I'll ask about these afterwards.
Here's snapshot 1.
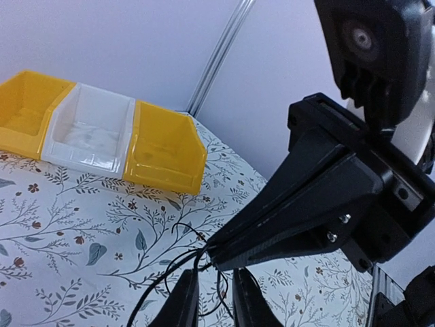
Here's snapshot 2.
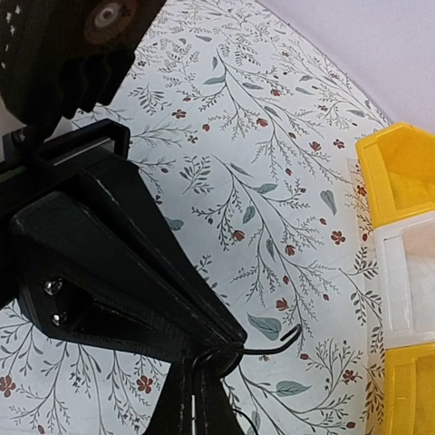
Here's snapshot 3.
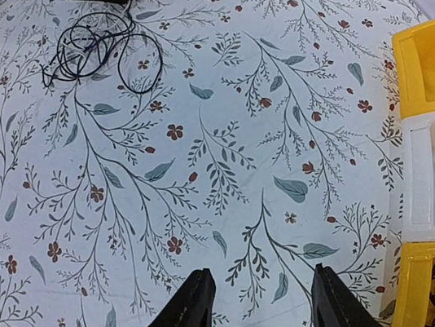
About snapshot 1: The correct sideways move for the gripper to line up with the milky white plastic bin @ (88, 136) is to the left.
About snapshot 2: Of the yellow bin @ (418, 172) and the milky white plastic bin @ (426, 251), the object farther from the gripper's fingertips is the yellow bin.
